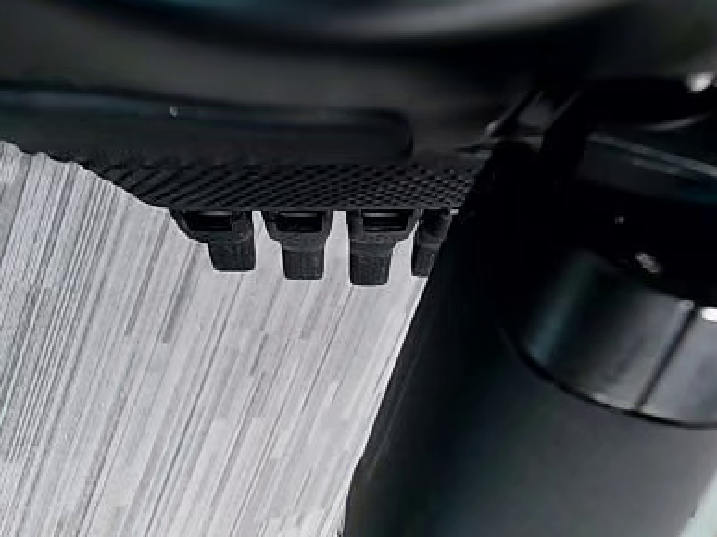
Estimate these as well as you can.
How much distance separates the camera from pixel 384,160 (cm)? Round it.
Somewhere near 7 cm.
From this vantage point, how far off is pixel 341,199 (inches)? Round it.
The camera is 4 in from pixel 341,199.
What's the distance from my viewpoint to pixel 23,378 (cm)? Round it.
Roughly 72 cm.
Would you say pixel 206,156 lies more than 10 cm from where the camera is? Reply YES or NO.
NO.
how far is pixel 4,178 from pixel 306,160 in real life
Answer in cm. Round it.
They're about 69 cm apart.
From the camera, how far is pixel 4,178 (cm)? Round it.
It's roughly 63 cm from the lens.
